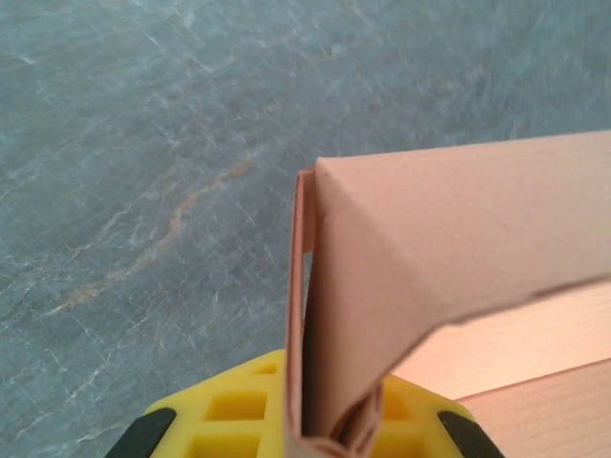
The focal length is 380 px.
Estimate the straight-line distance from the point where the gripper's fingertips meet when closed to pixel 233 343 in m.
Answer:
0.163

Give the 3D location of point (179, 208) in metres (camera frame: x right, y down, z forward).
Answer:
(-0.088, -0.016, 0.275)

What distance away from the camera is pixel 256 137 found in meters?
0.306

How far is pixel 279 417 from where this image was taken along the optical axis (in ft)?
0.203

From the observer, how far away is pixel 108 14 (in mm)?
334

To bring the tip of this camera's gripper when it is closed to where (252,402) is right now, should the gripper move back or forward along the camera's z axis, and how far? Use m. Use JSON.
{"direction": "back", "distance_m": 0.022}

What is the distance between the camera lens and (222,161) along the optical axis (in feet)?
0.964

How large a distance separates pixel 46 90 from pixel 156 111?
8.8cm

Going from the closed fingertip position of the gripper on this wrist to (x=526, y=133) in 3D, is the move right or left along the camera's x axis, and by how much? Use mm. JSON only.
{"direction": "right", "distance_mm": 209}

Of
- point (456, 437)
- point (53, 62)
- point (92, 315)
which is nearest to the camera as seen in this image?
point (456, 437)

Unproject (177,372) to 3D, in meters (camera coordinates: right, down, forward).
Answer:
(-0.077, 0.089, 0.234)

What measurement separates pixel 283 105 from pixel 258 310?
6.90 inches

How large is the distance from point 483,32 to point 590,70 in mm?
119

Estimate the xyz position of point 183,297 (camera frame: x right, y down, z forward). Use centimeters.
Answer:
(-7.9, 4.5, 25.2)

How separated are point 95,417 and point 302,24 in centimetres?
36.2

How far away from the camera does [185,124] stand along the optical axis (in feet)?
0.990

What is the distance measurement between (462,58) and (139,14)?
31.1 cm

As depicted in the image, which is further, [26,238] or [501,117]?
[501,117]

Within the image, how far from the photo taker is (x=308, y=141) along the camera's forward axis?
31.1cm

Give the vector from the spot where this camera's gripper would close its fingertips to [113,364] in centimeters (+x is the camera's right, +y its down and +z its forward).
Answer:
(-11.8, 4.8, 13.7)

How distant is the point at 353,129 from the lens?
1.056 ft

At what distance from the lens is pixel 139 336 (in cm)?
23.9

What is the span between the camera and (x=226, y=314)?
0.251m

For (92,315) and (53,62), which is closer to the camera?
(92,315)

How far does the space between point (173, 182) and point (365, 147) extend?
157 millimetres

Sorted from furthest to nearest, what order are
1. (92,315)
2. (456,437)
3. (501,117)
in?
(501,117)
(92,315)
(456,437)

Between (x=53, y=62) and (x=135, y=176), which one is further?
(x=53, y=62)
